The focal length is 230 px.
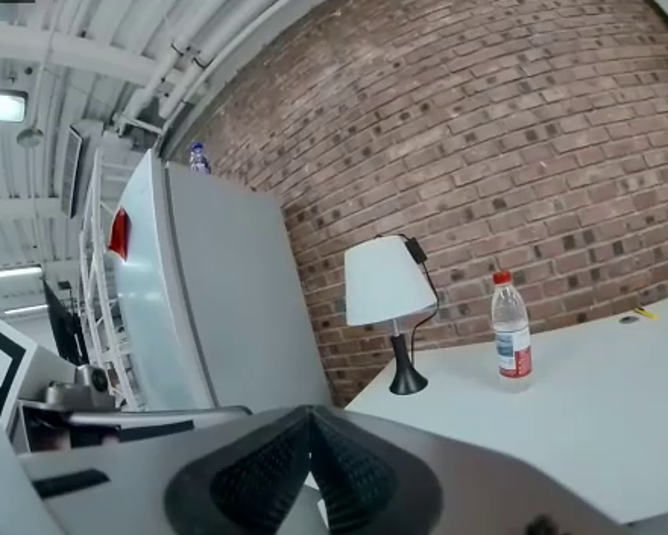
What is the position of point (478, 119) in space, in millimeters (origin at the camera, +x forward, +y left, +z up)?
(670, -508, 519)

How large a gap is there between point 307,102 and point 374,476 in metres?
1.268

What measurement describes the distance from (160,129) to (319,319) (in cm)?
184.3

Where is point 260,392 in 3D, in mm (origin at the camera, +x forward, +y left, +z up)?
(594, 215, -372)

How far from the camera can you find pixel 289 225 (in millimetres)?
1052

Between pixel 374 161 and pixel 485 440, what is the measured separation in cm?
89.5

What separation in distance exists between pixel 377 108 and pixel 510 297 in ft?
2.769

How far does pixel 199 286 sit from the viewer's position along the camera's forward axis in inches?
21.06

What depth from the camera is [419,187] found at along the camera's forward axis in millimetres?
784

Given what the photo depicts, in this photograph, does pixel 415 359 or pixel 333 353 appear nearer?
pixel 415 359

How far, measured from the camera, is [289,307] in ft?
2.753

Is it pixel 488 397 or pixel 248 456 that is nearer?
pixel 248 456

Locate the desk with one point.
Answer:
[641, 406]

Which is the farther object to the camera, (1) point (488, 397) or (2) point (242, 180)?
(2) point (242, 180)

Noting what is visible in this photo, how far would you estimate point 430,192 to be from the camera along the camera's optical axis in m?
0.768

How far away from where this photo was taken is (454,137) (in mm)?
716

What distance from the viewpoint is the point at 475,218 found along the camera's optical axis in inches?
27.65

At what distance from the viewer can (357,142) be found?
0.882 m
